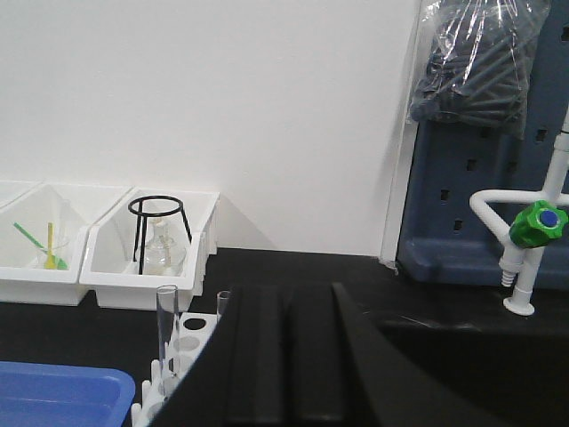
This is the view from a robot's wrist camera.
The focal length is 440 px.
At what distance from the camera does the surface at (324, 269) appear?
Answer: The surface at (324, 269) sits about 79.2 cm away.
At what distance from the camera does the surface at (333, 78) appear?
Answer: The surface at (333, 78) sits about 74.0 cm away.
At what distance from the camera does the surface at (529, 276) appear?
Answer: The surface at (529, 276) sits about 68.2 cm away.
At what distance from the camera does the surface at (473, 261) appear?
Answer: The surface at (473, 261) sits about 75.1 cm away.
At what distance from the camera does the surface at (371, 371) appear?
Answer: The surface at (371, 371) sits about 7.6 cm away.
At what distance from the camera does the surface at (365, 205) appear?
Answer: The surface at (365, 205) sits about 81.8 cm away.
